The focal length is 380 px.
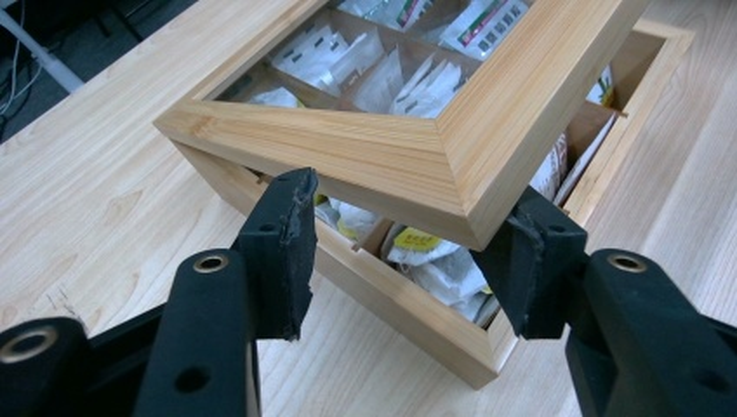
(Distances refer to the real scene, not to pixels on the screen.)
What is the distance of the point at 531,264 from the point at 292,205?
5.5cm

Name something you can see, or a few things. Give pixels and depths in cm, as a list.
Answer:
- lid (365, 148): 11.8 cm

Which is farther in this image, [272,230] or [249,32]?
[249,32]

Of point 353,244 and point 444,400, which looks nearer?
point 353,244

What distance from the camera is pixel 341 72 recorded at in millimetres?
250

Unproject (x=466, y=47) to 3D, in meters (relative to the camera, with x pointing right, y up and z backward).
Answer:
(0.062, 0.103, -0.240)

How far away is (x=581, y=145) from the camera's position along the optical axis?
219mm

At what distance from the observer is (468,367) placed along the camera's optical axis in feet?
0.565

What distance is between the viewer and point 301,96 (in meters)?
0.246

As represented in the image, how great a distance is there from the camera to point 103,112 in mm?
374

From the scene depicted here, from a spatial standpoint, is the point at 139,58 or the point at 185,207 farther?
the point at 139,58

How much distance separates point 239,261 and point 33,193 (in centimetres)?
37.4

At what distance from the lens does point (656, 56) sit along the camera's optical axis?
212 mm

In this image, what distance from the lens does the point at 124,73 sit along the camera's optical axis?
40.3 centimetres

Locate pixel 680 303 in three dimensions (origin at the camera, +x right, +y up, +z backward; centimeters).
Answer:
(5.1, -1.5, -6.1)

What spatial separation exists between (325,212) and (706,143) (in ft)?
0.889

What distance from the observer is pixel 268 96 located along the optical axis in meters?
0.251

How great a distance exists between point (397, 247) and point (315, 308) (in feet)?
0.281
